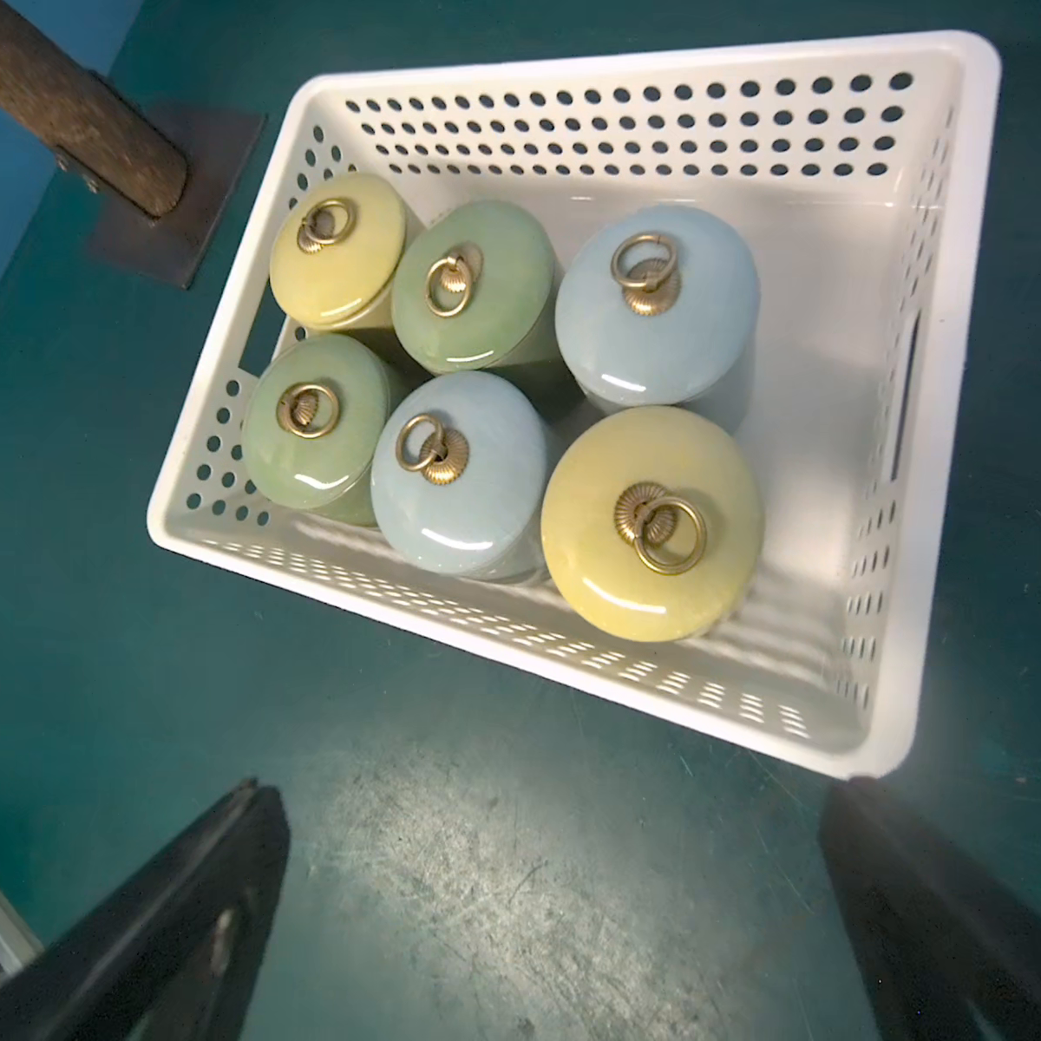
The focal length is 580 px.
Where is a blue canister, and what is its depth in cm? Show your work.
Pixel: (660, 297)
Endpoints: (647, 404), (668, 205)
Apparent size = √((668 − 647)² + (404 − 205)²) = 200 px
Physical size ≈ 7.7 cm
Distance from the camera = focal length × physical size / apparent size = 580 × 7.7 / 200 = 22.3 cm
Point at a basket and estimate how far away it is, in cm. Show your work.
Pixel: (828, 142)
Endpoints: (216, 313), (955, 412)
Apparent size = √((955 − 216)² + (412 − 313)²) = 746 px
Physical size ≈ 33.9 cm
Distance from the camera = focal length × physical size / apparent size = 580 × 33.9 / 746 = 26.4 cm
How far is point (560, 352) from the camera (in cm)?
24.6
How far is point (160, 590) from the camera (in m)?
0.39
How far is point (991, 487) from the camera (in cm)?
25.7
